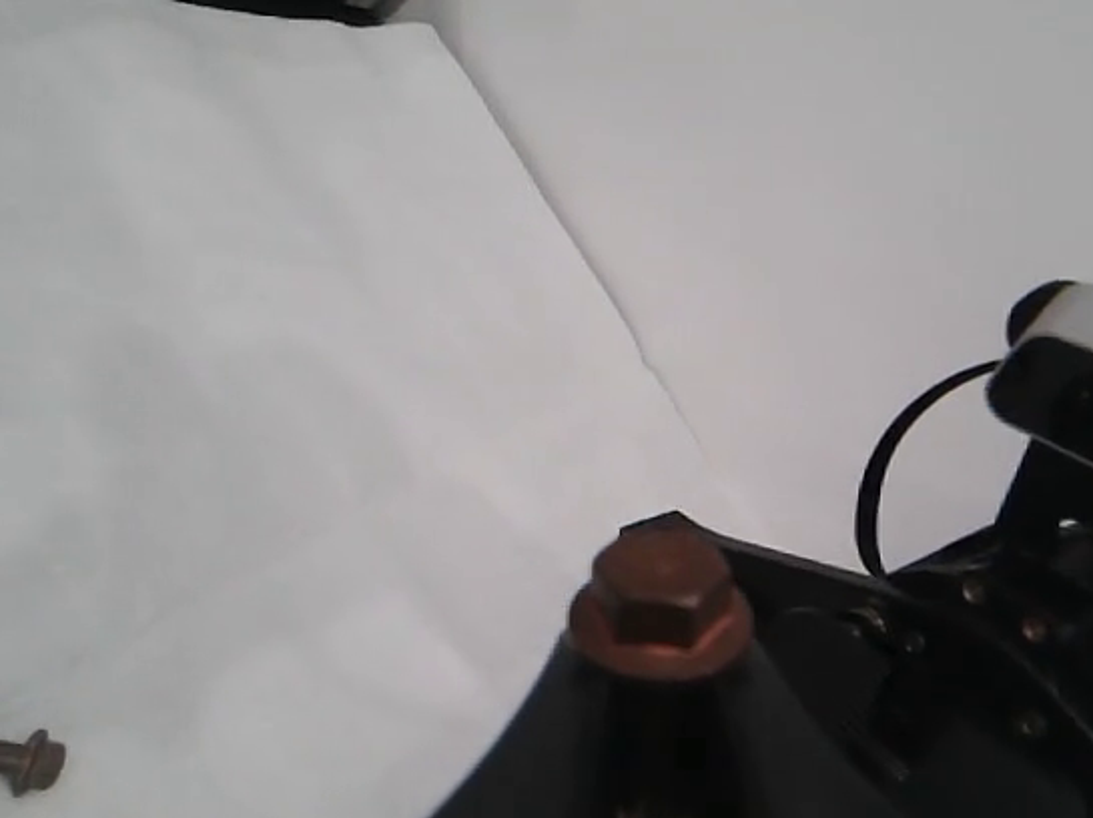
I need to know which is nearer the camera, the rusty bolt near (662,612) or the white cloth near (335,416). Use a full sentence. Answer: Of the rusty bolt near (662,612) and the white cloth near (335,416), the shallower in depth is the rusty bolt.
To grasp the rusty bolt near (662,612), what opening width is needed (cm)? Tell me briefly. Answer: The true width of the rusty bolt near (662,612) is 2cm.
